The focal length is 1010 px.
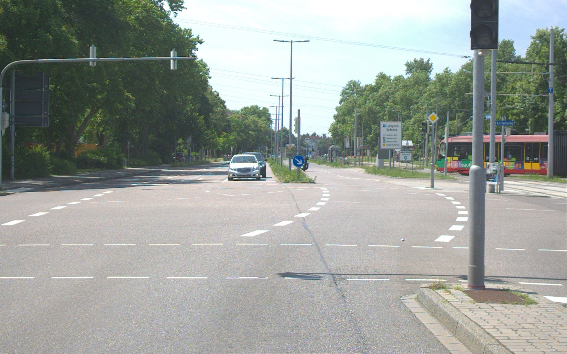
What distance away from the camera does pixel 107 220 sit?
2213 cm

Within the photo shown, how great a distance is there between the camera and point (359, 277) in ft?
40.6

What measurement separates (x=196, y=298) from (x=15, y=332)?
2.34 metres

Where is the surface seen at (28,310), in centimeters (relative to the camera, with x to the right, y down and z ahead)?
(-242, 130, 968)

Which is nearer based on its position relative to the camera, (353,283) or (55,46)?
(353,283)

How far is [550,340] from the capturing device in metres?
7.62

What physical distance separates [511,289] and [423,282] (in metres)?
1.77

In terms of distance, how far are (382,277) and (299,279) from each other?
110 cm

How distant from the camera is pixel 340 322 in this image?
356 inches

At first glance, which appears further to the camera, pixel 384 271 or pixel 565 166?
pixel 565 166

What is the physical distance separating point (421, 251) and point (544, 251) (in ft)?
7.14

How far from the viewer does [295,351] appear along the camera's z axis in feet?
25.5

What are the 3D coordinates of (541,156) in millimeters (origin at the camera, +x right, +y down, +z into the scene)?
(19807, -1280, 77041)

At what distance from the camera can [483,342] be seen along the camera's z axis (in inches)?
298

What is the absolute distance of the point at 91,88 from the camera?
6519 centimetres

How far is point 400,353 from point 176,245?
28.6ft

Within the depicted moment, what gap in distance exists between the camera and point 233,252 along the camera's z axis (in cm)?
1506

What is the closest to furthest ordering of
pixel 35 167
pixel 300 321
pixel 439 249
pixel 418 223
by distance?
pixel 300 321 < pixel 439 249 < pixel 418 223 < pixel 35 167

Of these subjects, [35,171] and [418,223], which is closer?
[418,223]

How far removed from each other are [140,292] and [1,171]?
1616 inches

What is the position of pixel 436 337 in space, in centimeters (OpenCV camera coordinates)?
(127, 133, 826)

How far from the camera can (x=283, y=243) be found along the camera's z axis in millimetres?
16480

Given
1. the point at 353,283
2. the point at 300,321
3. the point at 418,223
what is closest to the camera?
the point at 300,321
